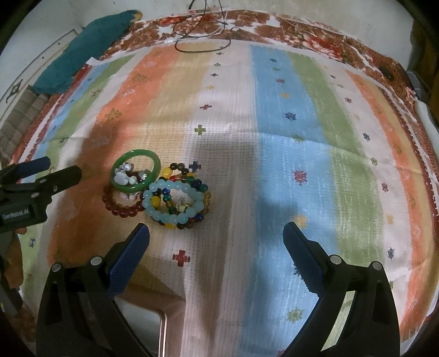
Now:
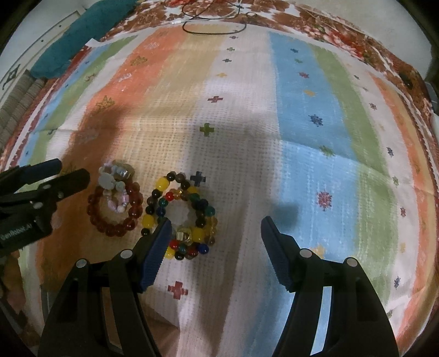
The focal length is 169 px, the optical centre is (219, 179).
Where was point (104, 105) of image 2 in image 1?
[112, 116]
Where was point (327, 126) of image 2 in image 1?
[300, 120]
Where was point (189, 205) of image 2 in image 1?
[188, 186]
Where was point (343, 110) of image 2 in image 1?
[316, 106]
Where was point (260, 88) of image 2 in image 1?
[242, 95]
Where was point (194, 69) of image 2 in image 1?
[187, 84]
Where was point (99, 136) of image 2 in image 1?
[111, 141]
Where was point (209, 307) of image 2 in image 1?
[208, 271]
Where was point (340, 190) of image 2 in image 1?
[314, 169]
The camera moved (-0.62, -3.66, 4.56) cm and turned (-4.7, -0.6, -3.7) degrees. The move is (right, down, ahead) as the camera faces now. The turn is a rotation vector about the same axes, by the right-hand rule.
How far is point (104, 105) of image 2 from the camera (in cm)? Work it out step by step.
Same point in image 1: (112, 116)
Lens distortion: too large to triangulate
Depth by eye ~ 22.0 cm
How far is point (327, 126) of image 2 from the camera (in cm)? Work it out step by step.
Same point in image 1: (300, 120)
Lens distortion: too large to triangulate
Depth by eye ~ 19.6 cm
